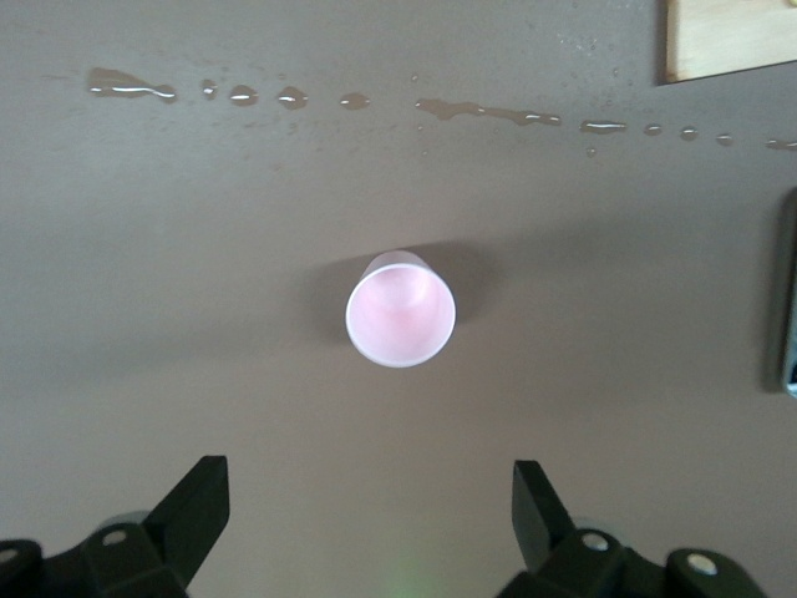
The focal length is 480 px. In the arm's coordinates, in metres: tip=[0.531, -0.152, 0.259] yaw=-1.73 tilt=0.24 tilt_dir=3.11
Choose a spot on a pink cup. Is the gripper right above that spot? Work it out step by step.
Pink cup: pixel (400, 310)
Where the gripper would land: (380, 279)
Error right in the picture ≈ 0.017 m
Error up in the picture ≈ -0.029 m
Picture right, in the arm's axes = (cos(yaw), sin(yaw)) = (cos(-1.73), sin(-1.73)) = (-0.159, -0.987)
Picture up, in the arm's axes = (-sin(yaw), cos(yaw)) = (0.987, -0.159)
Move = error right · picture right + error up · picture up = 0.017 · (-0.159, -0.987) + (-0.029) · (0.987, -0.159) = (-0.031, -0.012) m
Goal = tip + move = (0.531, -0.152) + (-0.031, -0.012) = (0.500, -0.164) m
Distance to move = √((-0.031)² + (-0.012)²) = 0.033 m
Lined up (within 0.02 m)? 0.033 ≥ 0.02, so no
